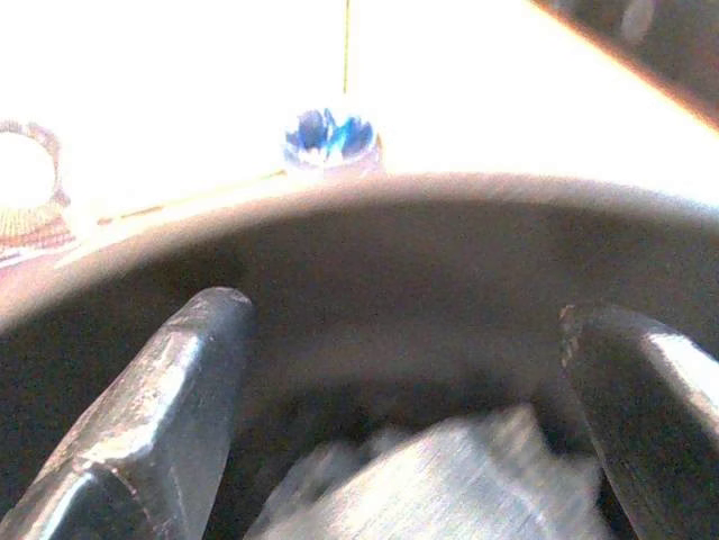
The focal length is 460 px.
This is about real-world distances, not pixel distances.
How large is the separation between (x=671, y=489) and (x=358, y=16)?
924 mm

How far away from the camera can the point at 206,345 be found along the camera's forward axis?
0.071 m

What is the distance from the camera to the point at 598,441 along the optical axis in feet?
0.287

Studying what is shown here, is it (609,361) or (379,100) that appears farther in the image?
(379,100)

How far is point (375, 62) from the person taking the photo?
0.878 m

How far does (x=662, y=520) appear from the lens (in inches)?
2.73

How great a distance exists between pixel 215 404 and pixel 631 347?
68 mm

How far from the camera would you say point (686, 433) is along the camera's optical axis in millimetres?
63

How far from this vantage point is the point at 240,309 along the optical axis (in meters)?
0.090

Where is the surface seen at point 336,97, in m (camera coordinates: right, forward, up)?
(-0.060, 0.927, 0.351)

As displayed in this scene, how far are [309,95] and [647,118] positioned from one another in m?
0.622

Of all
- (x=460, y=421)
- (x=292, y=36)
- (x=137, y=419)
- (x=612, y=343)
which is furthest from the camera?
(x=292, y=36)

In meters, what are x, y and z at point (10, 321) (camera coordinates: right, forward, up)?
(-0.076, 0.096, -0.011)

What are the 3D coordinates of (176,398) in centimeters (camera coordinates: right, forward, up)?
(-2.6, 6.1, -1.7)

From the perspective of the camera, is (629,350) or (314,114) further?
(314,114)

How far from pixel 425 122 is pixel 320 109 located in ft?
0.697

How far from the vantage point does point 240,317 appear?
0.089m

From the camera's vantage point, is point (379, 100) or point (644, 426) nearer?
point (644, 426)

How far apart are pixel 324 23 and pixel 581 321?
86.7 centimetres

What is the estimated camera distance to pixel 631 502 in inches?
2.99

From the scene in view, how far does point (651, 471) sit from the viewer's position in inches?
2.77

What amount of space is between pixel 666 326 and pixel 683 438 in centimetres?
2.0

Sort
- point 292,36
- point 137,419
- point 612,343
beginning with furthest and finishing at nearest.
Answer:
1. point 292,36
2. point 612,343
3. point 137,419
